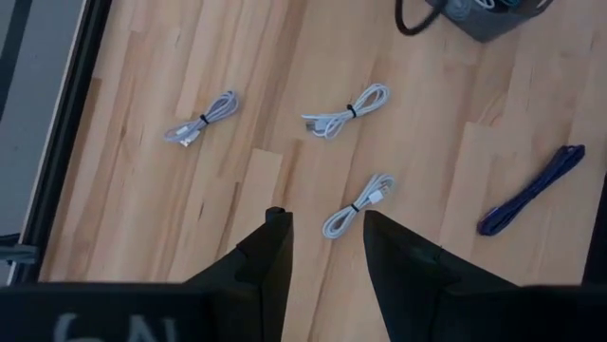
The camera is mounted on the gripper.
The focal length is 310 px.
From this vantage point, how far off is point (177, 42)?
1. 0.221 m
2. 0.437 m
2

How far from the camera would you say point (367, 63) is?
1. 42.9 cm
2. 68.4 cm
1

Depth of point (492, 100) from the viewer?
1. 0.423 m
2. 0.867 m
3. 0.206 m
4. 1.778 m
1

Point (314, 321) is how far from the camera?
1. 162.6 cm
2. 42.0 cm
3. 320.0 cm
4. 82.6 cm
2

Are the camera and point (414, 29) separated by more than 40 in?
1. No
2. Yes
1

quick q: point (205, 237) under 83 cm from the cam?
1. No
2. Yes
2

